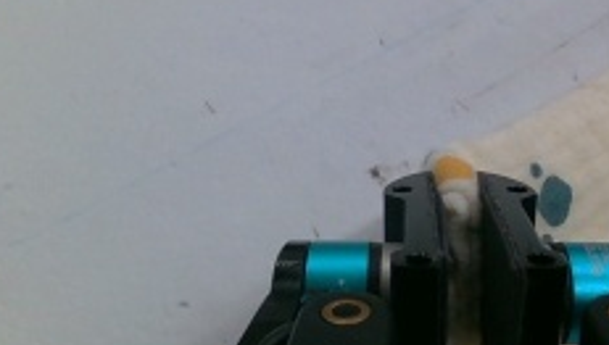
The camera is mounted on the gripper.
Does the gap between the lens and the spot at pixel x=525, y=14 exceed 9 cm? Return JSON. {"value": true}
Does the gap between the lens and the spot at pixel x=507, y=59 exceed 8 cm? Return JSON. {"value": true}
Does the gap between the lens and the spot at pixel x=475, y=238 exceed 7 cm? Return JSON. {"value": true}
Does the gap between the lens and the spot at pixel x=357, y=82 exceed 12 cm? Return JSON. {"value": true}
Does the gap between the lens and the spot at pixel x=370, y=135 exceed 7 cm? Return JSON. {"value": true}
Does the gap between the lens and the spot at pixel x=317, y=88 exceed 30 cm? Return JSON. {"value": false}
